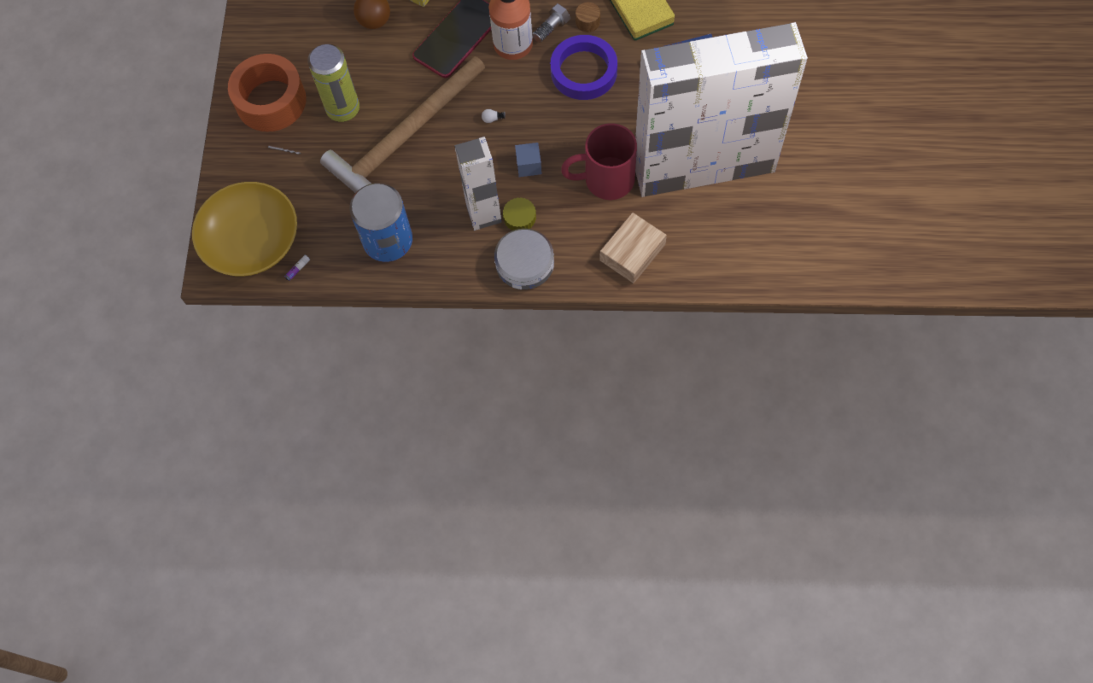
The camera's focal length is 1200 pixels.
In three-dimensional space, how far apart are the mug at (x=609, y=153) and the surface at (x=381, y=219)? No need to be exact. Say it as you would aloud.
Thirty-seven centimetres.
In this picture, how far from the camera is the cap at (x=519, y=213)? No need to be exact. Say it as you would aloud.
One hundred seventy-six centimetres.
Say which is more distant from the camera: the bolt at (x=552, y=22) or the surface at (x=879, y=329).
The surface at (x=879, y=329).
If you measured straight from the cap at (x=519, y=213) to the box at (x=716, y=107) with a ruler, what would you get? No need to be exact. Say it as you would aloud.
Thirty-four centimetres.
